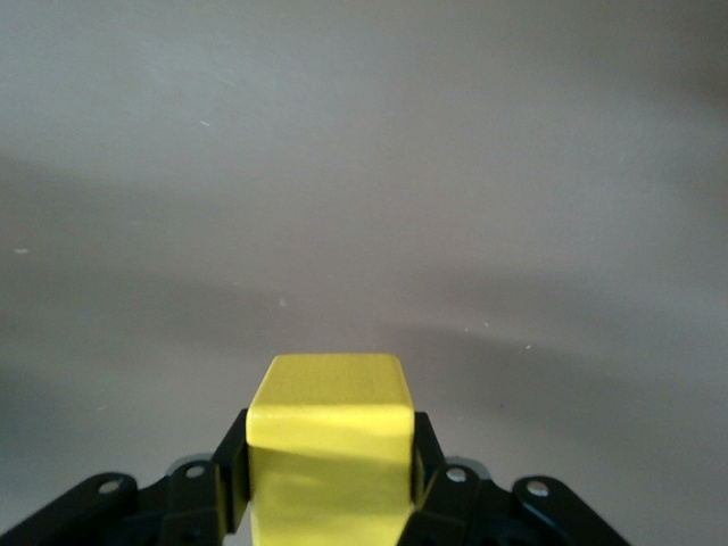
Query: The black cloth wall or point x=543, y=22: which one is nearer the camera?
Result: I can't answer that: there isn't a black cloth wall in the photo.
Query: how far away is point x=510, y=184 from the camera in this shot
I need it in mm.
Result: Close to 306 mm.
Query: Estimate the true distance between point x=129, y=145 and the yellow block seen at x=331, y=445. I need it in mm.
Result: I get 293 mm.
